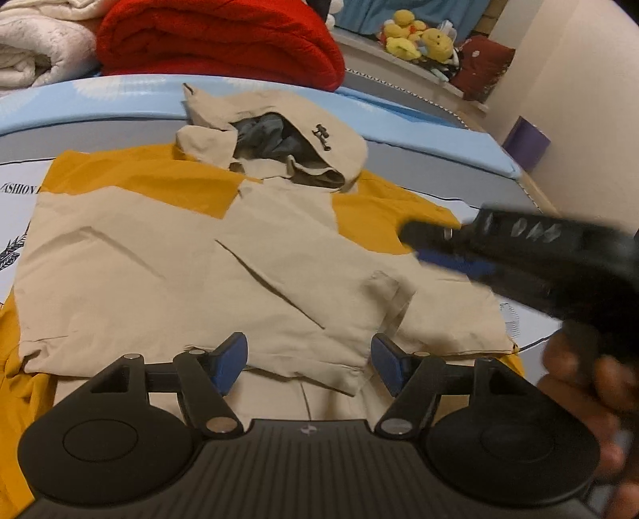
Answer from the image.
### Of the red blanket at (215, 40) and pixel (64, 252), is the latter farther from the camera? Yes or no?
No.

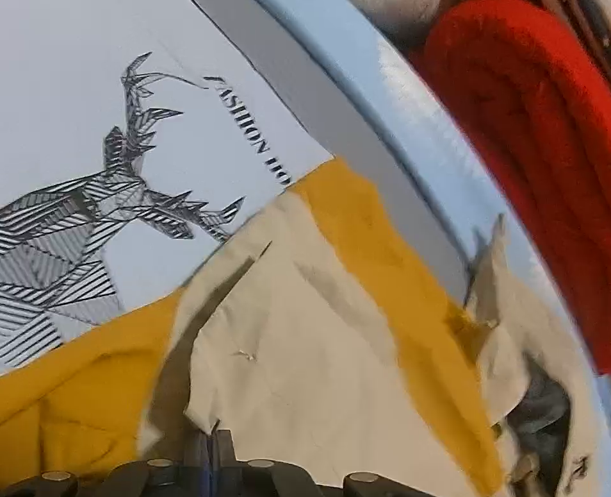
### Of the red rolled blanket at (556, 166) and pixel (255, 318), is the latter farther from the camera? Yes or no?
No.

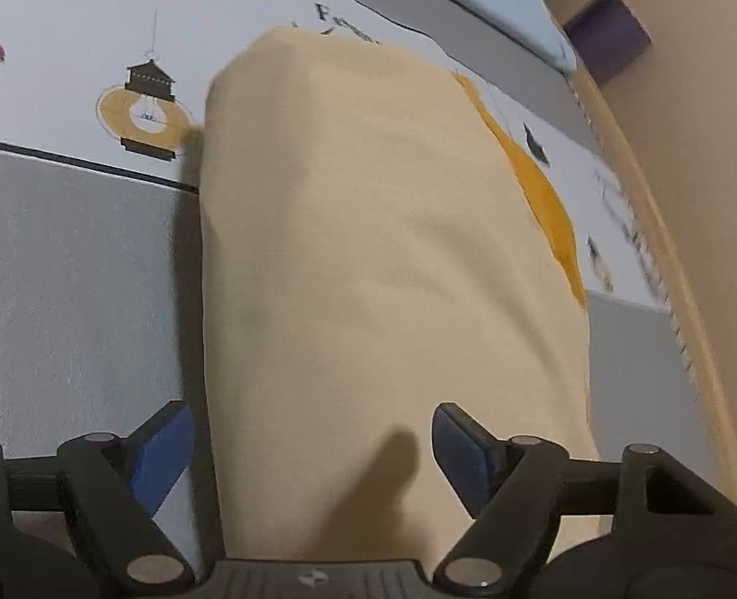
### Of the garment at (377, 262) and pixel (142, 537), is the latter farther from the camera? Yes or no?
No.

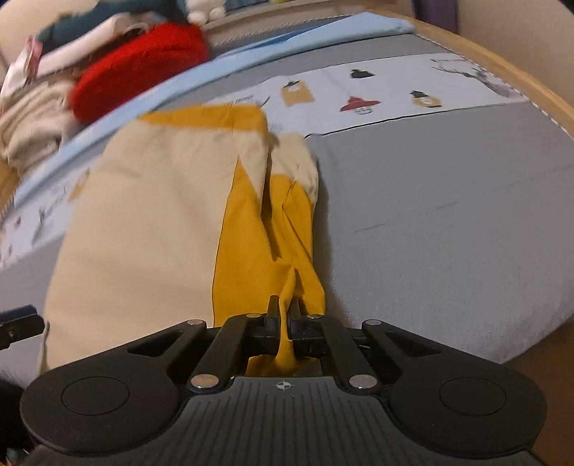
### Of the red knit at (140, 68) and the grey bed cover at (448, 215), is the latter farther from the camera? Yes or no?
No.

